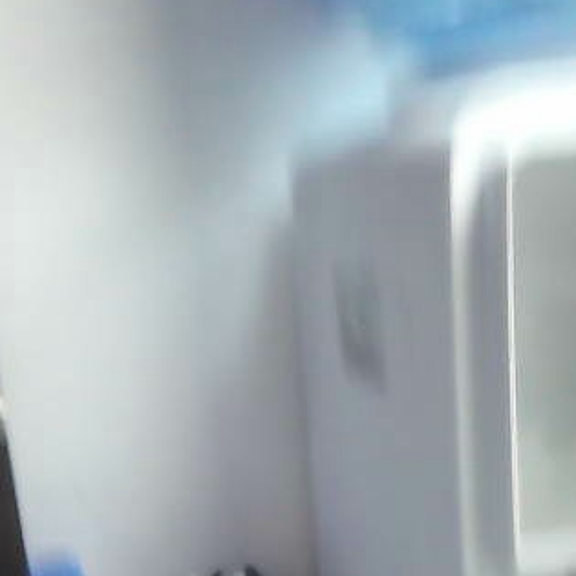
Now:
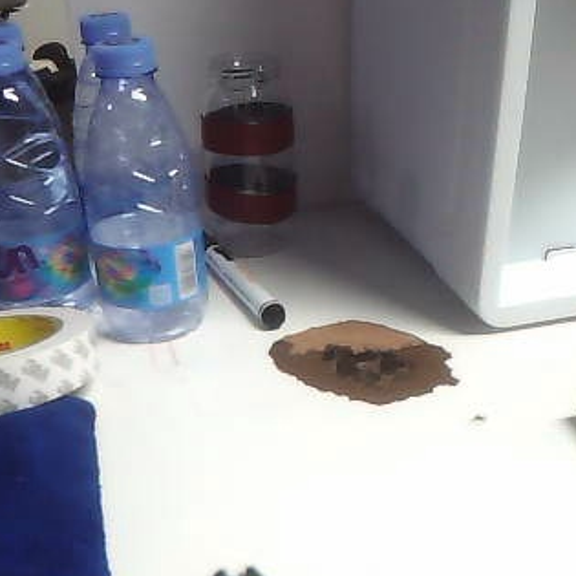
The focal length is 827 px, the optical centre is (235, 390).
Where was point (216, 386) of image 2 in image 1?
out of view
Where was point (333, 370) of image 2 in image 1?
out of view
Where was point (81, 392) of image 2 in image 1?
out of view
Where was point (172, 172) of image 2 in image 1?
out of view
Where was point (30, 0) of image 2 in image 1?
hidden
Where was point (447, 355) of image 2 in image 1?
out of view
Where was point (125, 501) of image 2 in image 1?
out of view
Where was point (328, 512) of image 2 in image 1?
out of view
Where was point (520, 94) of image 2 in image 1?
out of view
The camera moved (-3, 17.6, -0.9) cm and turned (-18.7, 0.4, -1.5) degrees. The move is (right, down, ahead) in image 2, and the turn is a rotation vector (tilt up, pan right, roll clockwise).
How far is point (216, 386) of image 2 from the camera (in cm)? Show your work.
Match in image 1: out of view, so can't triangulate
Depth by eye ≈ 45.1 cm
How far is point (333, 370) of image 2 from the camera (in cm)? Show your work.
Match in image 1: out of view, so can't triangulate
Depth by eye ≈ 45.6 cm
